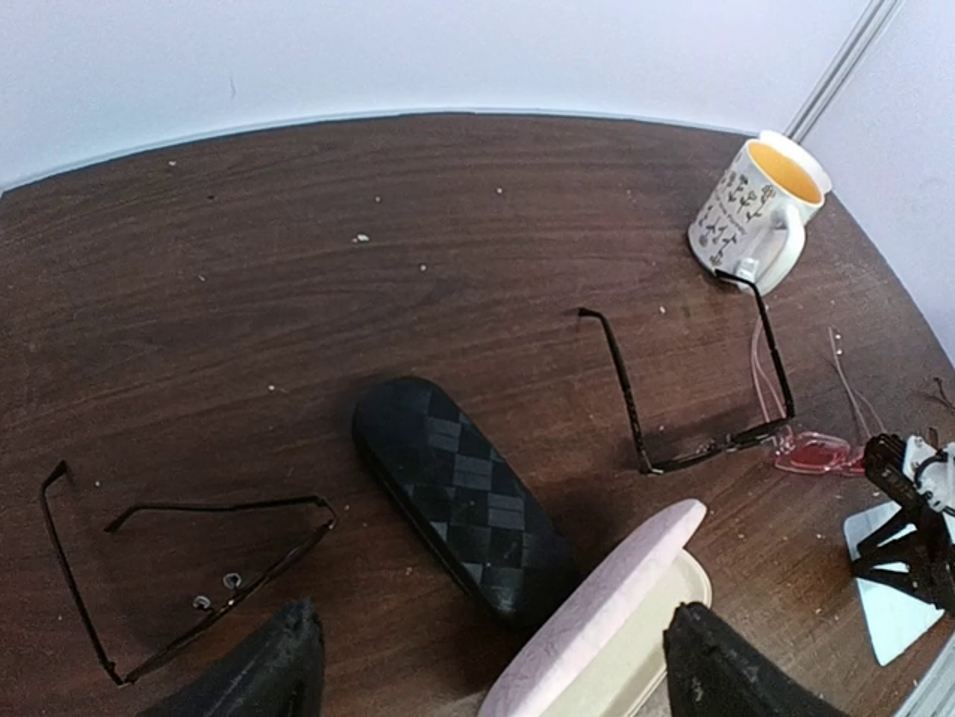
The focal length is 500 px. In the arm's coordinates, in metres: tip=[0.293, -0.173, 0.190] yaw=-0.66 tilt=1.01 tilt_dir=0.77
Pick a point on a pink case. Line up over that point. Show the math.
Pink case: at (572, 638)
Spot straight below the gripper: (423, 649)
Gap right in the picture ≈ 0.055 m
Gap up in the picture ≈ 0.004 m
Picture right, in the arm's axes = (cos(yaw), sin(yaw)) = (cos(-0.66), sin(-0.66)) = (0.790, -0.613)
Picture up, in the arm's axes = (-sin(yaw), cos(yaw)) = (0.613, 0.790)
Move = gap right × picture right + gap up × picture up = 0.055 × (0.790, -0.613) + 0.004 × (0.613, 0.790) = (0.046, -0.031) m
New position = tip + move = (0.293, -0.173) + (0.046, -0.031) = (0.339, -0.204) m
Distance to move = √(0.046² + (-0.031)²) = 0.055 m
Already lined up (within 0.02 m)? 0.055 ≥ 0.02, so no
